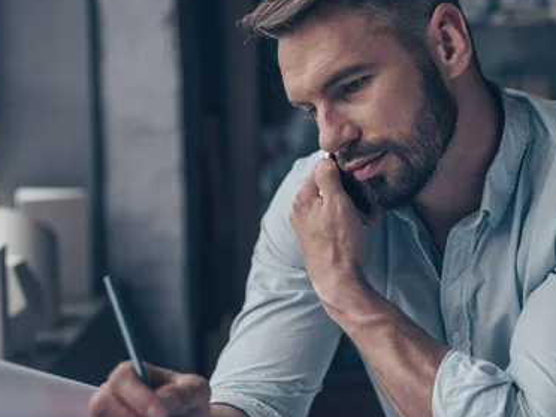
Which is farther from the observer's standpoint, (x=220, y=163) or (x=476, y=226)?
(x=220, y=163)

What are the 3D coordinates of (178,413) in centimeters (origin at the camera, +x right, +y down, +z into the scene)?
(-9, 20, 99)

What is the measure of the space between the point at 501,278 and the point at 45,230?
3.10ft

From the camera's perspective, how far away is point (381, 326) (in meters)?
1.17

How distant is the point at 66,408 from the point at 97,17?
1.63 m

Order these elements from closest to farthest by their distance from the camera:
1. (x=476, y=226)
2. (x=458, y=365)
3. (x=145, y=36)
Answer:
(x=458, y=365), (x=476, y=226), (x=145, y=36)

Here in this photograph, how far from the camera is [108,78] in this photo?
7.78ft

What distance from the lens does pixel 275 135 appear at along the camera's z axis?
2.67 m

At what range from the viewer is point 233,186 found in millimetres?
2636

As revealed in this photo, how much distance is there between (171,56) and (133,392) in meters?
1.52

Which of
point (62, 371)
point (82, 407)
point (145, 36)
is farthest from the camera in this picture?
point (145, 36)

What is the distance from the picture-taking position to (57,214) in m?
2.21

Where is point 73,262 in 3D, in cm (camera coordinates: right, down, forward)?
(-45, 12, 227)

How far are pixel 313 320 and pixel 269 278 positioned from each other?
8 cm

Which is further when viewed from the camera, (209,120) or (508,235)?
(209,120)

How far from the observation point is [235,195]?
8.64 ft

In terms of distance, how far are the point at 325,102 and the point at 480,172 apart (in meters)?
0.25

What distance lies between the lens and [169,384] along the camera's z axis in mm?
1010

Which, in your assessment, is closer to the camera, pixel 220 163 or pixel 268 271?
pixel 268 271

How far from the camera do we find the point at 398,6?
1.28 metres

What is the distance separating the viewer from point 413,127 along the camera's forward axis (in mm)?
1302

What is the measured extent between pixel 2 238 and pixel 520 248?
99 cm

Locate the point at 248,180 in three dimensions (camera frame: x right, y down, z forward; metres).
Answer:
(-0.07, -0.07, 2.63)
